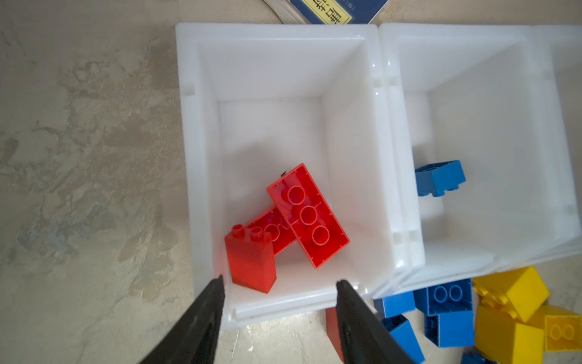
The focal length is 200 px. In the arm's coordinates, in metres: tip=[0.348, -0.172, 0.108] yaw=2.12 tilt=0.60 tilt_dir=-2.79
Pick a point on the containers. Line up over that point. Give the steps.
Containers: pixel (381, 95)
Where the gripper would land: (270, 261)
Offset right in the picture ≈ 0.064 m
Offset up in the picture ≈ 0.100 m
Picture right, in the arm's axes = (cos(yaw), sin(yaw)) = (cos(2.12), sin(2.12)) = (-0.522, 0.853)
Picture up, in the arm's axes = (-sin(yaw), cos(yaw)) = (-0.853, -0.522)
Move = offset right × picture right + offset up × picture up = 0.064 × (-0.522, 0.853) + 0.100 × (-0.853, -0.522) = (-0.119, 0.002) m
Target = tip + move = (0.348, -0.172) + (-0.119, 0.002) = (0.229, -0.170) m
Length of the move = √((-0.119)² + 0.002²) = 0.119 m
Lined up before moving (within 0.02 m)? 0.119 ≥ 0.02, so no
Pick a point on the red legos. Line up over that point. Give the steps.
Red legos: pixel (306, 215)
Where the gripper would land: (270, 261)
Offset right in the picture ≈ 0.026 m
Offset up in the picture ≈ 0.031 m
Picture right, in the arm's axes = (cos(yaw), sin(yaw)) = (cos(2.12), sin(2.12)) = (-0.522, 0.853)
Picture up, in the arm's axes = (-sin(yaw), cos(yaw)) = (-0.853, -0.522)
Move = offset right × picture right + offset up × picture up = 0.026 × (-0.522, 0.853) + 0.031 × (-0.853, -0.522) = (-0.040, 0.006) m
Target = tip + move = (0.348, -0.172) + (-0.040, 0.006) = (0.308, -0.166) m
Length of the move = √((-0.040)² + 0.006²) = 0.040 m
Lined up before moving (within 0.02 m)? 0.040 ≥ 0.02, so no
